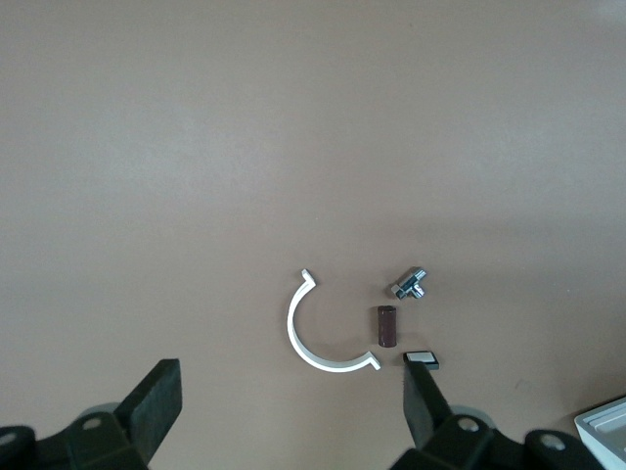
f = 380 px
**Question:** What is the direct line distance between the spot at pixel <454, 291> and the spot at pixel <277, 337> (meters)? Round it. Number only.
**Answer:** 0.30

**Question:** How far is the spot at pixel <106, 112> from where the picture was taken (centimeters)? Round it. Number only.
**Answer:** 57

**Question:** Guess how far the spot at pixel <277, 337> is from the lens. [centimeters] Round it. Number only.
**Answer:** 62

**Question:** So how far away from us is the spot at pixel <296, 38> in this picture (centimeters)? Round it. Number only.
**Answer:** 56

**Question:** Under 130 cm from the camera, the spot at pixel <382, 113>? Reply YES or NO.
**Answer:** YES

